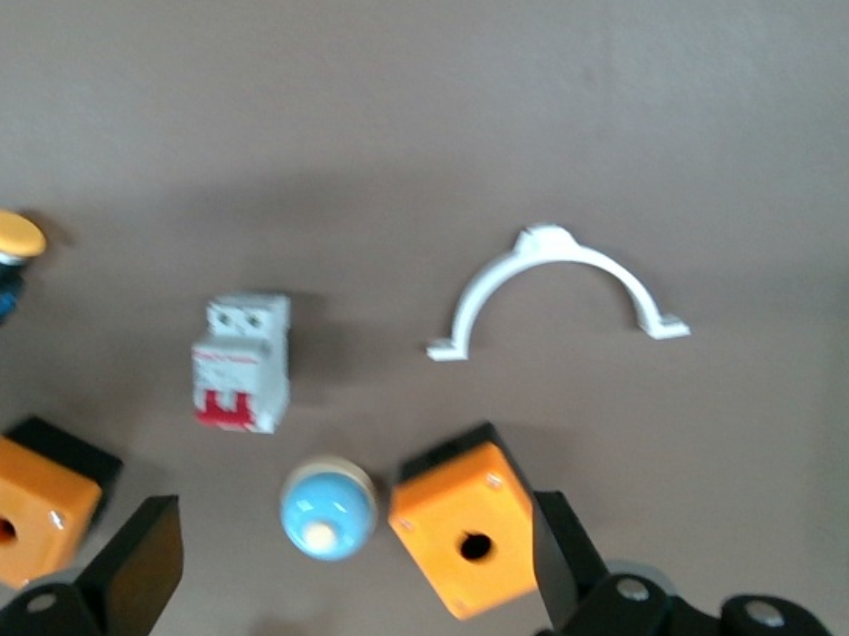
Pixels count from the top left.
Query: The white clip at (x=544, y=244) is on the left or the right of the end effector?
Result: right
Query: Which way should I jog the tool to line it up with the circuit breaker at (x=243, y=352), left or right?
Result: left
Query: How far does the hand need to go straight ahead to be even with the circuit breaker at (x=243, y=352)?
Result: 6.7 in
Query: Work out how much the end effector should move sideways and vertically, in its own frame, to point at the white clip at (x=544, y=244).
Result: 3.9 in right, 2.4 in up
